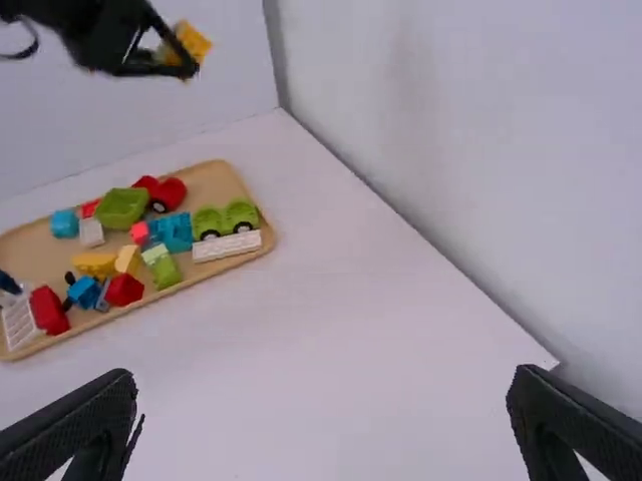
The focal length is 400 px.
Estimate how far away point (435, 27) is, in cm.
42.3
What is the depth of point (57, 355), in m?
0.464
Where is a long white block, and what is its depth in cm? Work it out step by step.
Location: (227, 247)
Opposite edges: (192, 253), (261, 238)
Span in pixels = √((261 − 192)² + (253 − 238)²) = 71 px
Real span ≈ 9.6 cm
Distance from the camera = focal length × real span / span in pixels = 400 × 9.6 / 71 = 54.1 cm
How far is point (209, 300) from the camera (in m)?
0.506
